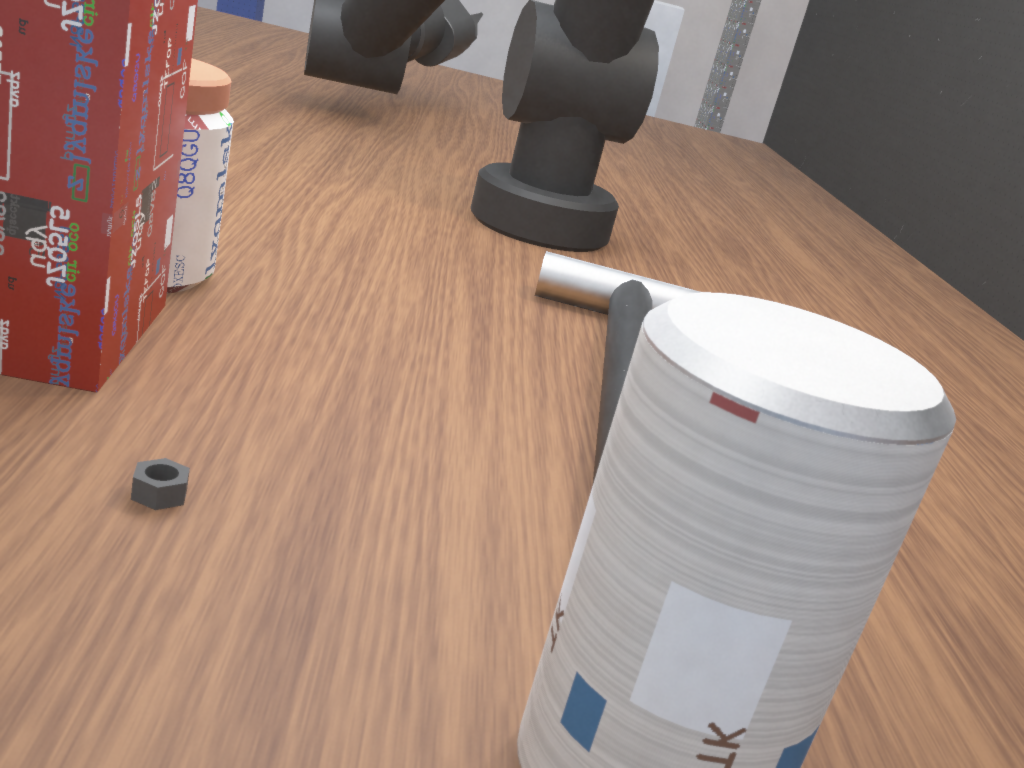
When the spot at (906, 234) and the nut at (160, 483) are compared by camera distance, the farther is the spot at (906, 234).
The can at (732, 539) sits 19.5 cm from the camera.
A string stretched from the can at (732, 539) to the nut at (160, 483) would measure 19.4 cm.
With the spot at (253, 456) set to zero depth, the spot at (462, 190) sits at 44.6 cm.
In the real scene, the spot at (810, 331) and the spot at (547, 669) are separated by 9.8 cm, point to point.
Measured from the camera, the spot at (780, 320) is 22.6 cm away.
The picture puts the spot at (810, 331) at a depth of 22.3 cm.
